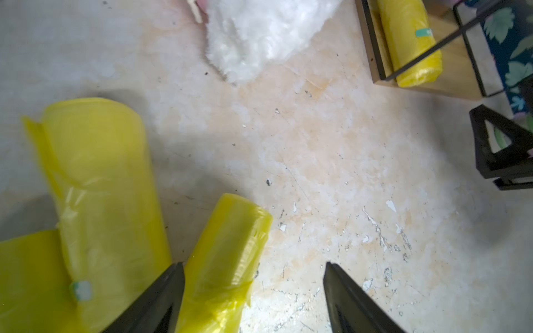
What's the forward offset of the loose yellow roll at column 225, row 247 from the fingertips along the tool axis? 3.0 cm
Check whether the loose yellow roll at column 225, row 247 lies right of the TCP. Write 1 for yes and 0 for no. 0
